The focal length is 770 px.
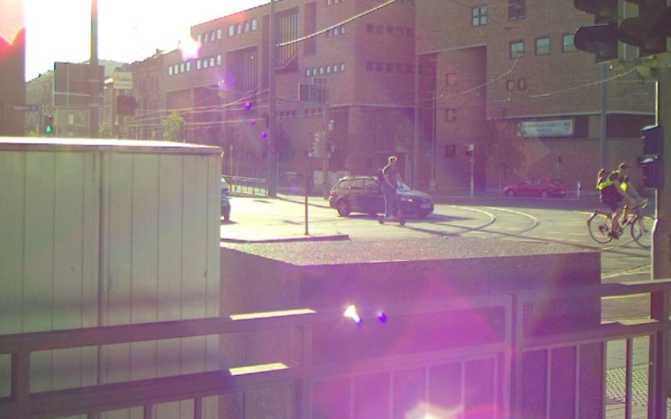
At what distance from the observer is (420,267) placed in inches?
480

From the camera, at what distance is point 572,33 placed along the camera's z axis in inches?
217

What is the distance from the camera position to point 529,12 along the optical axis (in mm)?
67821

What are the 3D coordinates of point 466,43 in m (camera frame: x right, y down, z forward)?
(12.28, -15.18, 73.75)

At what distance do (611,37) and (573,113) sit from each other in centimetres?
6926

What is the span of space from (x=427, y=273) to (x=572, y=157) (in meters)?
57.2

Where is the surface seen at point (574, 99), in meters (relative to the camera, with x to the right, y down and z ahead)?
(19.63, -8.78, 65.15)

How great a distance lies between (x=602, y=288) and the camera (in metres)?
10.6

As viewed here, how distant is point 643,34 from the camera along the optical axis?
495 centimetres

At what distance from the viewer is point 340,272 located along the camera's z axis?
11611 mm

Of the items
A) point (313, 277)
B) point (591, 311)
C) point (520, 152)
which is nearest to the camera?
point (591, 311)

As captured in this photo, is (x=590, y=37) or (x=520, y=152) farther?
(x=520, y=152)

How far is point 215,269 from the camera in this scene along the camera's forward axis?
11.8 meters

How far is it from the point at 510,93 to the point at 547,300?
62.3m

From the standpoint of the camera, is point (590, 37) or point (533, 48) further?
point (533, 48)

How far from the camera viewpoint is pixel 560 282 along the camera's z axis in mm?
10911

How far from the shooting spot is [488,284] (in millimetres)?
10654

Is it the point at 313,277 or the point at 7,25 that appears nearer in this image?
the point at 313,277

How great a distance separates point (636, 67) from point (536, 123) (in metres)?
64.7

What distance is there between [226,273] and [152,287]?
1.51m

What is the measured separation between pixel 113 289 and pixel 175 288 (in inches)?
33.9

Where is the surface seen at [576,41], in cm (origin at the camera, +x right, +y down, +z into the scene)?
(168, -114, 550)

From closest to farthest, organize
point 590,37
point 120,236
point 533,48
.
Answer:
point 590,37 < point 120,236 < point 533,48
